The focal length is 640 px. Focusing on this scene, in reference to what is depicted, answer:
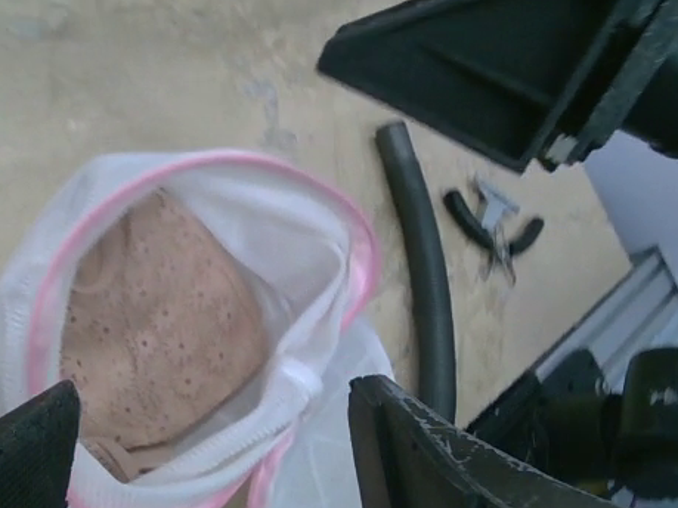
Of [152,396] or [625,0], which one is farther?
[152,396]

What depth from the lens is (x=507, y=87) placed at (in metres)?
0.219

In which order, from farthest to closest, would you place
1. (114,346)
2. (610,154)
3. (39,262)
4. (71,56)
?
(610,154) > (71,56) > (114,346) > (39,262)

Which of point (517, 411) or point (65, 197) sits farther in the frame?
point (517, 411)

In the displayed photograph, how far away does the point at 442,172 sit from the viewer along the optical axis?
54.3 centimetres

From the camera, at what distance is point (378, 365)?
423mm

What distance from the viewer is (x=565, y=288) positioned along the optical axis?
0.603 meters

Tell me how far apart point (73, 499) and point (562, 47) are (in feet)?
0.719

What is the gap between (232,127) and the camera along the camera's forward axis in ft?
1.383

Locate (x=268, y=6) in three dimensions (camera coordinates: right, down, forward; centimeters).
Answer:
(-5.4, -18.3, 47.3)

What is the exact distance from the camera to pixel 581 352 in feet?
1.892

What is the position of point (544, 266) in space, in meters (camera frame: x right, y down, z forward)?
(0.180, 0.012, 0.592)

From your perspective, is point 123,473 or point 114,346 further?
point 114,346

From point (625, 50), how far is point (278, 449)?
0.222 m

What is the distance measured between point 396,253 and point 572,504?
404 millimetres

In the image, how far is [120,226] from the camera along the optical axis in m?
0.283

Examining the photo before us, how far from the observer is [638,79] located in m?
0.218

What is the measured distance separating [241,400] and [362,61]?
7.54 inches

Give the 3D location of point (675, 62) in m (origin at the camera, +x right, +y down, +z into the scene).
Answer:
(0.110, -0.063, 0.228)

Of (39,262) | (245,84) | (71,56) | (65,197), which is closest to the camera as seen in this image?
(39,262)

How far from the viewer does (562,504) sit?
0.259 feet

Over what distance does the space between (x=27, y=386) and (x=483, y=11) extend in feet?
0.650

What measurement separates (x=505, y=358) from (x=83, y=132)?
362mm
